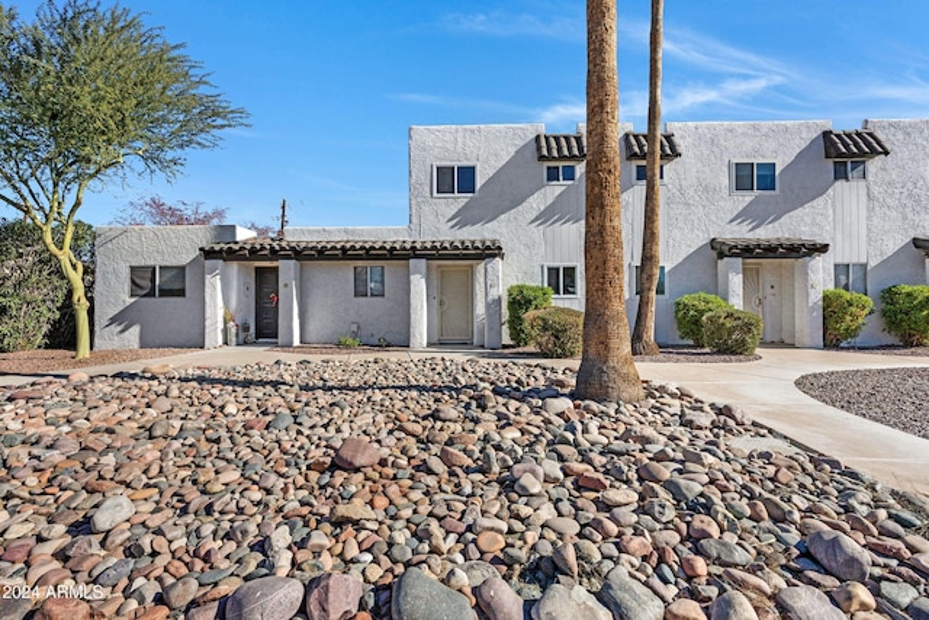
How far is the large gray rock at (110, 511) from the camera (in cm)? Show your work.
Edges: (90, 527), (132, 502)
Actual size ≈ 33.5 cm
Size in pixels = √((132 − 90)² + (527 − 502)²) = 49 px
Focal length ≈ 470 px
Depth = focal length × actual size / size in pixels = 470 × 33.5 / 49 = 321.3 cm
